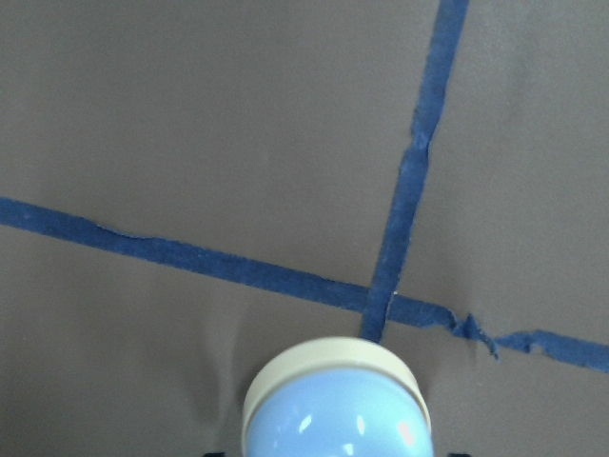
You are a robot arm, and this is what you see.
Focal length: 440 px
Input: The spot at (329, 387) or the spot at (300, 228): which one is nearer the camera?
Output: The spot at (329, 387)
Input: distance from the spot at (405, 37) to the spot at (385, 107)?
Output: 26 millimetres
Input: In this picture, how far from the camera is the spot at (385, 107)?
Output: 163 millimetres
